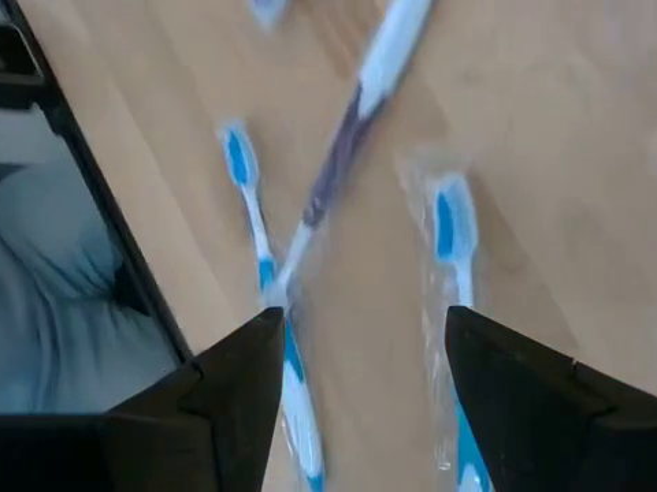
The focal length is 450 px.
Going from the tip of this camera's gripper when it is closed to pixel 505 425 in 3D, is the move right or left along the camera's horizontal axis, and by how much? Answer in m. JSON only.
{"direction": "right", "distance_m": 0.023}

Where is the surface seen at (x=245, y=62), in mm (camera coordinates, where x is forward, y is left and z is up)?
(197, 37, 83)

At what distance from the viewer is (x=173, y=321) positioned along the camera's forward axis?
10.08 inches

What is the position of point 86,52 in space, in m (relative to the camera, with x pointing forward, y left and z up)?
(0.250, 0.139, 0.112)

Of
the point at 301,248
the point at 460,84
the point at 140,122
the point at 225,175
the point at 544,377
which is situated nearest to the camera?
the point at 544,377

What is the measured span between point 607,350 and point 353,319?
0.309ft

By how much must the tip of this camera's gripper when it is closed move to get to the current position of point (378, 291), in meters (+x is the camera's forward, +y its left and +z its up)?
(0.077, -0.012, 0.000)

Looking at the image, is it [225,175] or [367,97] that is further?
[225,175]

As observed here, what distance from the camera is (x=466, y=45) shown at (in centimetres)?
15.2

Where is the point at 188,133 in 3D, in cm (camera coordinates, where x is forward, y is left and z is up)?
(22.3, 7.1, 5.7)

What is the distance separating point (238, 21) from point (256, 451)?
0.183 m

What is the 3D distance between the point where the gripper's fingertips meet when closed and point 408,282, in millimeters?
73

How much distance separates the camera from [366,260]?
18.6cm

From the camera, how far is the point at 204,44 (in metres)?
0.208

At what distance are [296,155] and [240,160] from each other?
26 millimetres

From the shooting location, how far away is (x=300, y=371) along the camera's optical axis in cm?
21.3

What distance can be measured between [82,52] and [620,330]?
29.6cm

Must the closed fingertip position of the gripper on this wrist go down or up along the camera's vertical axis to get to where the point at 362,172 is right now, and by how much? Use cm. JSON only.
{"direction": "up", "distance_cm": 4.8}

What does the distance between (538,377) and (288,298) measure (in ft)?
0.470

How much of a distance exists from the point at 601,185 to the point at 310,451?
0.170 m

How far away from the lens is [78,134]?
0.881 ft

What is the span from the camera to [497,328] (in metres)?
0.089

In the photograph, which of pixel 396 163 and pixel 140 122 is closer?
pixel 396 163

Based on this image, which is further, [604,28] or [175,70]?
[175,70]

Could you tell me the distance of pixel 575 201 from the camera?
14.5cm

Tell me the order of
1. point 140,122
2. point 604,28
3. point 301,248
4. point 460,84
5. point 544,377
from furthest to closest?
1. point 140,122
2. point 301,248
3. point 460,84
4. point 604,28
5. point 544,377

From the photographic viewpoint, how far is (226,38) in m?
0.200
